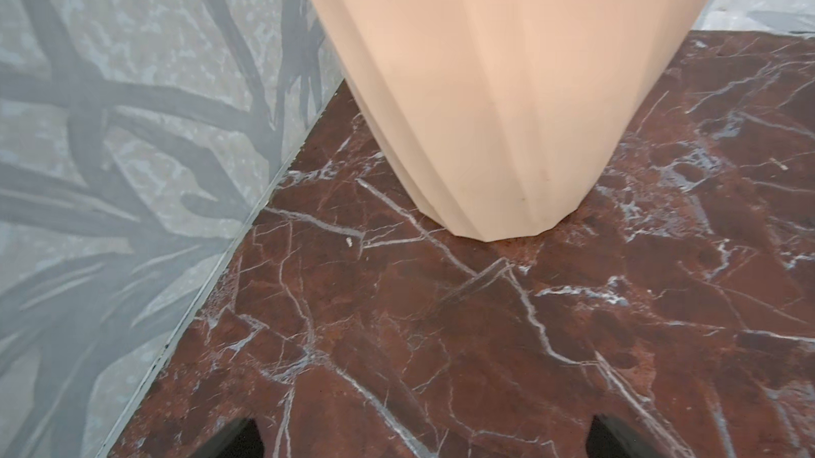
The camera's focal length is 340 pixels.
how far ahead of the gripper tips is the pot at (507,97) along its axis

7.6 cm

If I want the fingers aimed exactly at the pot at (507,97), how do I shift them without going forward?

right by 3.2 cm, then up by 7.5 cm

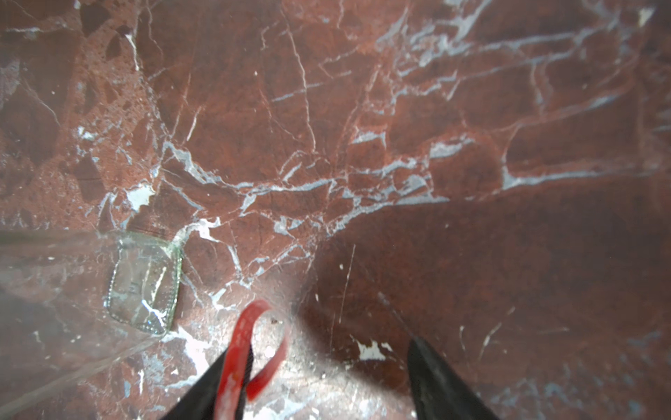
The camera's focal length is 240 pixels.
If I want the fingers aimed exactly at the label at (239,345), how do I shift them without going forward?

left by 3.2 cm, then up by 0.9 cm

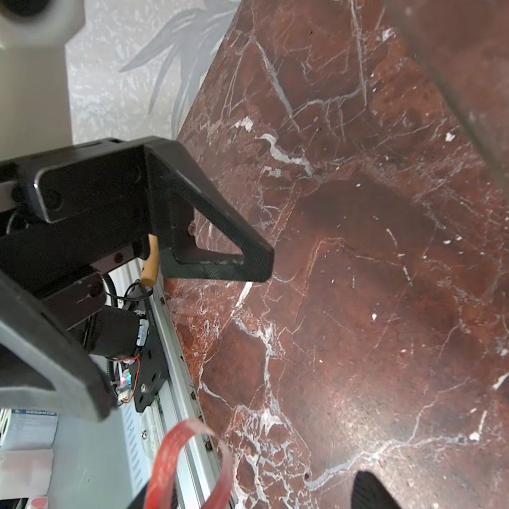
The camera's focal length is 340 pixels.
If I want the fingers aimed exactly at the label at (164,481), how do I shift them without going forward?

left by 2.5 cm, then up by 0.8 cm

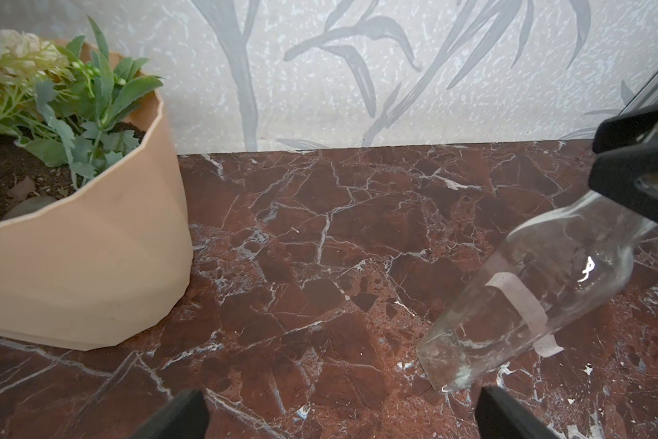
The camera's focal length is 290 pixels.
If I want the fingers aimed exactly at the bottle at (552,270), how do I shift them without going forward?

right by 11.3 cm, then up by 0.6 cm

